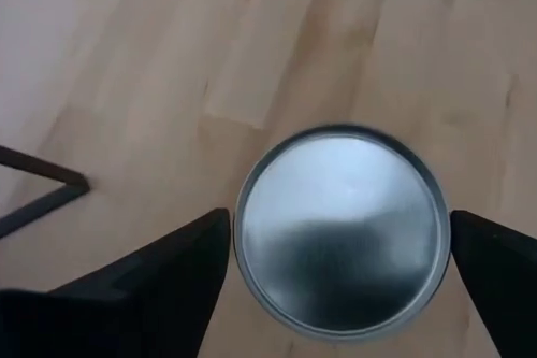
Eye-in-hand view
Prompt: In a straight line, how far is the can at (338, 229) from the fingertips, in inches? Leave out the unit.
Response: 0.1

